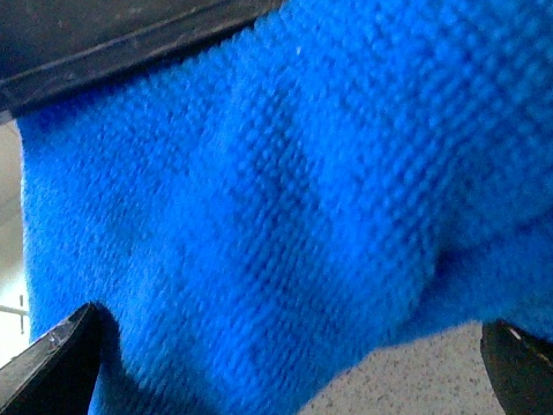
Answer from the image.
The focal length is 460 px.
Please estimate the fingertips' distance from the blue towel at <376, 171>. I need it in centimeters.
5.4
